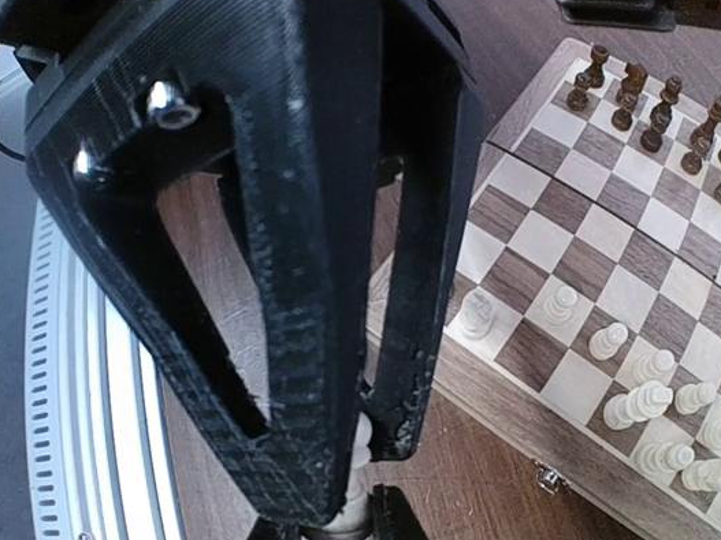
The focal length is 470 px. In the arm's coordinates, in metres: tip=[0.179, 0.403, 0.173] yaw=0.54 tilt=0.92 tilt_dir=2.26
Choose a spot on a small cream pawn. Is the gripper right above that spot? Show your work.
Small cream pawn: pixel (609, 339)
Going straight down, the gripper lands at: (335, 509)
Error right in the image ≈ 0.114 m
Error up in the image ≈ 0.062 m
Image right, in the arm's axes = (cos(yaw), sin(yaw)) = (cos(0.54), sin(0.54)) = (0.858, 0.514)
Image up, in the arm's axes = (-sin(yaw), cos(yaw)) = (-0.514, 0.858)
Move = error right × image right + error up × image up = 0.114 × (0.858, 0.514) + 0.062 × (-0.514, 0.858) = (0.066, 0.112) m
Goal = tip + move = (0.179, 0.403) + (0.066, 0.112) = (0.245, 0.515) m
Length of the move = √(0.066² + 0.112²) = 0.130 m
Lined up (within 0.02 m)? 0.130 ≥ 0.02, so no
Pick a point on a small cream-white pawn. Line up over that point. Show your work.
Small cream-white pawn: pixel (654, 457)
Going straight down, the gripper lands at: (335, 509)
Error right in the image ≈ 0.130 m
Error up in the image ≈ 0.001 m
Image right, in the arm's axes = (cos(yaw), sin(yaw)) = (cos(0.54), sin(0.54)) = (0.858, 0.514)
Image up, in the arm's axes = (-sin(yaw), cos(yaw)) = (-0.514, 0.858)
Move = error right × image right + error up × image up = 0.130 × (0.858, 0.514) + 0.001 × (-0.514, 0.858) = (0.111, 0.068) m
Goal = tip + move = (0.179, 0.403) + (0.111, 0.068) = (0.290, 0.471) m
Length of the move = √(0.111² + 0.068²) = 0.130 m
Lined up already (within 0.02 m)? 0.130 ≥ 0.02, so no
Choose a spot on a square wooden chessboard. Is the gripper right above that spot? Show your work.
Square wooden chessboard: pixel (593, 213)
Going straight down, the gripper lands at: (335, 509)
Error right in the image ≈ 0.134 m
Error up in the image ≈ 0.144 m
Image right, in the arm's axes = (cos(yaw), sin(yaw)) = (cos(0.54), sin(0.54)) = (0.858, 0.514)
Image up, in the arm's axes = (-sin(yaw), cos(yaw)) = (-0.514, 0.858)
Move = error right × image right + error up × image up = 0.134 × (0.858, 0.514) + 0.144 × (-0.514, 0.858) = (0.041, 0.192) m
Goal = tip + move = (0.179, 0.403) + (0.041, 0.192) = (0.220, 0.595) m
Length of the move = √(0.041² + 0.192²) = 0.196 m
Lined up (within 0.02 m)? 0.196 ≥ 0.02, so no
